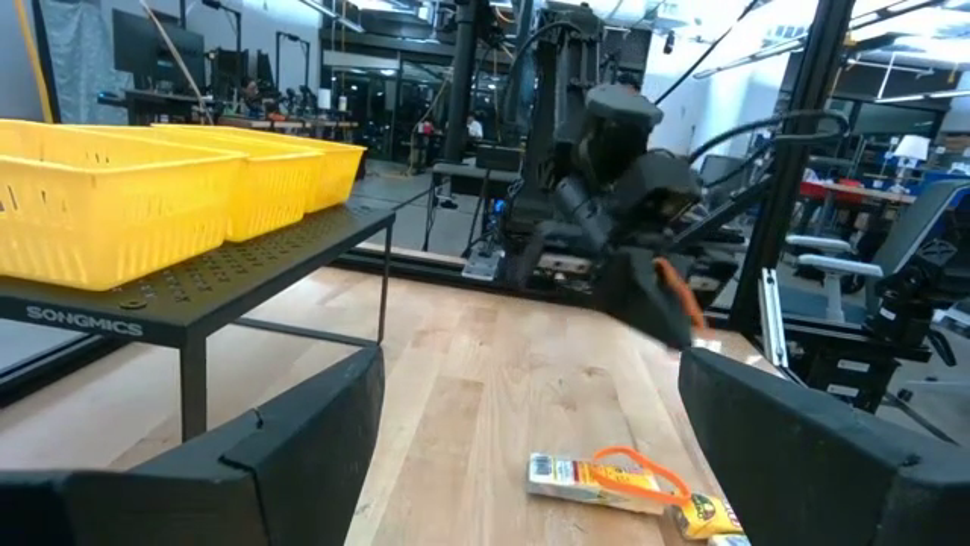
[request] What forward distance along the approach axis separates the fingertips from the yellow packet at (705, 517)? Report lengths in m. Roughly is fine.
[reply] Close to 0.16 m.
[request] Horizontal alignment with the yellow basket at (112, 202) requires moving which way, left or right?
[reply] Left, no doubt.
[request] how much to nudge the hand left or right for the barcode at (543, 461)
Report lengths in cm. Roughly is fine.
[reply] Roughly 3 cm to the right.
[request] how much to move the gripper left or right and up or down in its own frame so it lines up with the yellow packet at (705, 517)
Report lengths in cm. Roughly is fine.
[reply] It's 13 cm to the right and 21 cm down in the gripper's frame.
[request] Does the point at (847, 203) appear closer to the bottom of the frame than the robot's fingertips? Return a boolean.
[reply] False.
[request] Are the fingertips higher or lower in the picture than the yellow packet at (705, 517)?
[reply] The fingertips are higher in the picture.
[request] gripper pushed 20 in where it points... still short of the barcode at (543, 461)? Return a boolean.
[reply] false
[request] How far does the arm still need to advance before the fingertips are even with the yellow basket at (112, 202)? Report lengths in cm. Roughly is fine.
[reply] The yellow basket at (112, 202): 10 cm.
